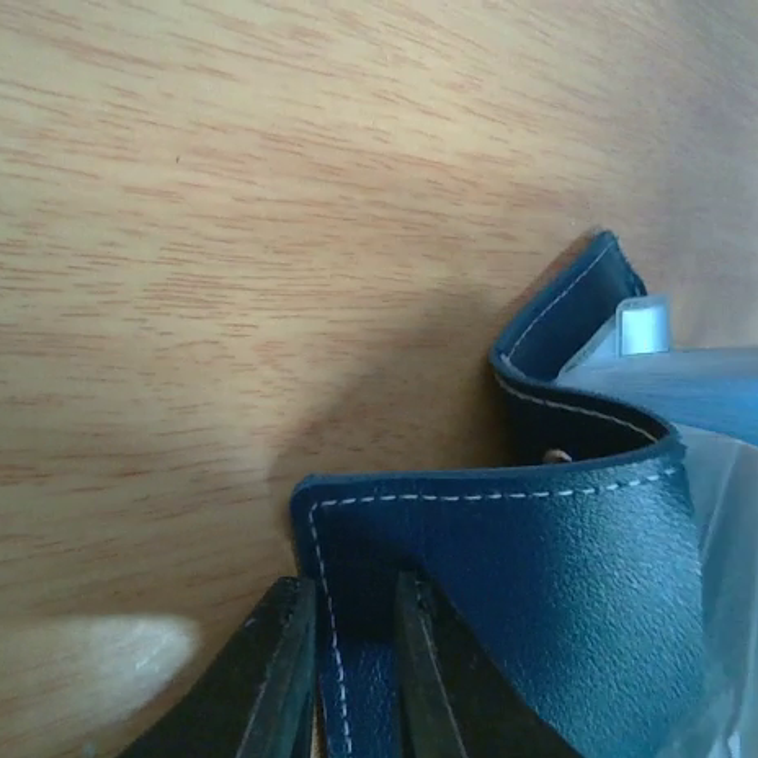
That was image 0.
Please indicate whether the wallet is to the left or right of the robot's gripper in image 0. right
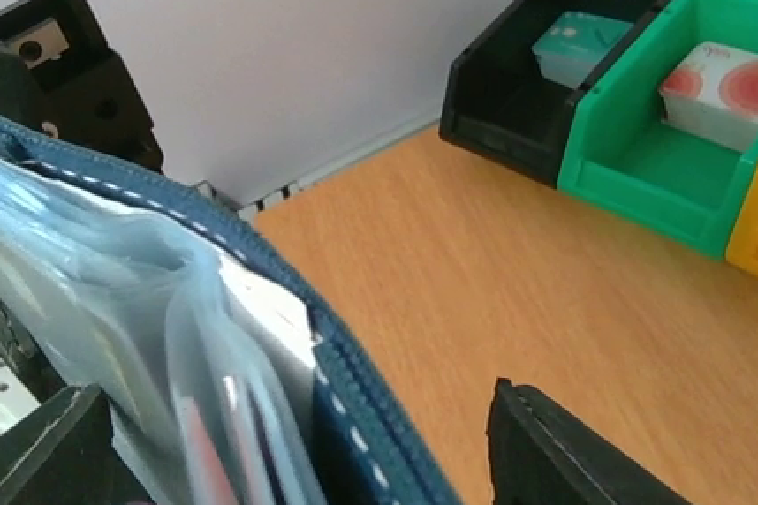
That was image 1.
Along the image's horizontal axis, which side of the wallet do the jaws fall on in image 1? right
